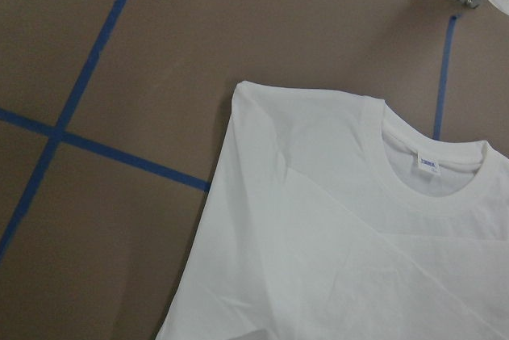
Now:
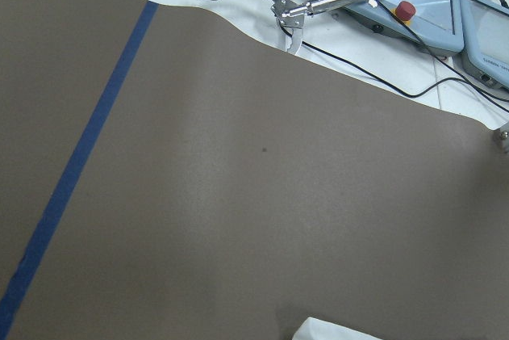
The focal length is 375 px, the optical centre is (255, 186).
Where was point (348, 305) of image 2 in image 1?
[295, 59]
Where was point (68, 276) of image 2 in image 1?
[141, 13]
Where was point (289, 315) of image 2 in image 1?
[259, 56]
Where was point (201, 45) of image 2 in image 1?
out of view
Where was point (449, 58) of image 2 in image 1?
out of view
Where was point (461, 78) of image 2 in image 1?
out of view
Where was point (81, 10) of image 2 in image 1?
out of view
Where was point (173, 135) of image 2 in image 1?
out of view
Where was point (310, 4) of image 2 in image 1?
out of view
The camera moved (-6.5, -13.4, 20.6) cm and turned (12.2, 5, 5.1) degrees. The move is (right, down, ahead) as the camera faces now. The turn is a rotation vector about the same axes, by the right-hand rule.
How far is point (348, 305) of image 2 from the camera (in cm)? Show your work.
In image 1: (295, 59)
Lens distortion: small
Corrected for the turn = (295, 59) rotated by (-12.2, -5, -5.1) degrees = (254, 142)
Shift in y = 142 − 305 = -163 px
Pixels from centre = 142 − 186 = -44 px
Depth = (focal length × move down − pixels from centre × move ahead) ÷ shift = (375 × (-13.4) − (-44) × 20.6) ÷ (-163) = (-5025 − (-906.4)) ÷ (-163) = -4118.6 ÷ (-163) = 25.3 cm
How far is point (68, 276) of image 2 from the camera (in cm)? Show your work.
In image 1: (141, 13)
Lens distortion: small
Corrected for the turn = (141, 13) rotated by (-12.2, -5, -5.1) degrees = (102, 110)
Shift in y = 110 − 276 = -166 px
Pixels from centre = 110 − 186 = -76 px
Depth = (focal length × move down − pixels from centre × move ahead) ÷ shift = (375 × (-13.4) − (-76) × 20.6) ÷ (-166) = (-5025 − (-1565.6)) ÷ (-166) = -3459.4 ÷ (-166) = 20.8 cm
